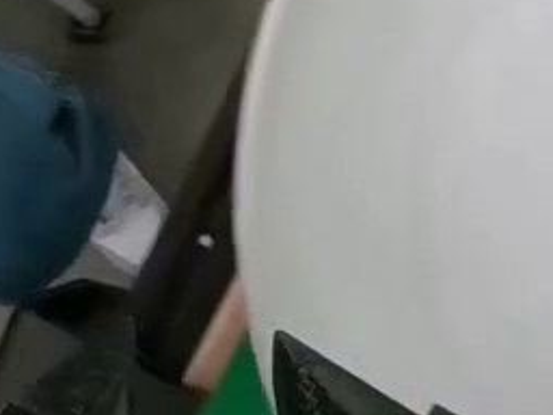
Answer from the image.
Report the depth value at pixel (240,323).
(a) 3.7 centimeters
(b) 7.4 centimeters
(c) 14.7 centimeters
c
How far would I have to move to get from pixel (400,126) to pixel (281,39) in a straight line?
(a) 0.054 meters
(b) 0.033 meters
b
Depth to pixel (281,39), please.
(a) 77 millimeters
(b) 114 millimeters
b
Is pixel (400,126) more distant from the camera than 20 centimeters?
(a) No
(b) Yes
a
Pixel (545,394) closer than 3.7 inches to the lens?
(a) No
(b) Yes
a
